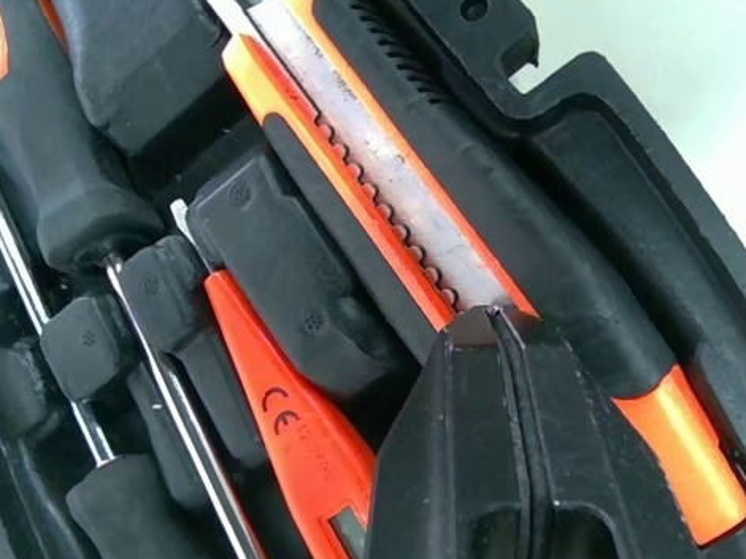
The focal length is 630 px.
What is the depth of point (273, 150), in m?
0.121
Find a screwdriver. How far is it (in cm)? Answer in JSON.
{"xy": [321, 458], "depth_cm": 11.1}
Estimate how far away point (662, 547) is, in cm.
5.8
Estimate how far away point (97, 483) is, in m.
0.123
